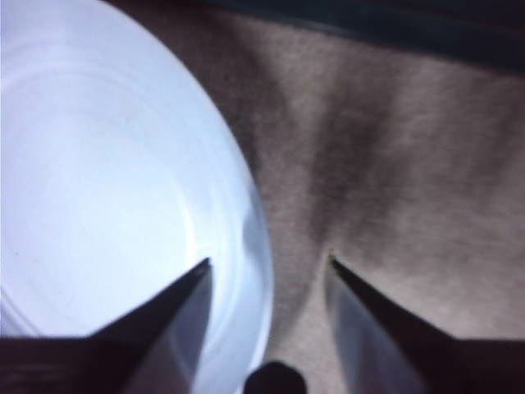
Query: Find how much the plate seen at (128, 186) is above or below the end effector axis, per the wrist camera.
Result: 1.7 centimetres up
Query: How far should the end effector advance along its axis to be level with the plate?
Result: 4.9 centimetres
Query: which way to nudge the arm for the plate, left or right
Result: left
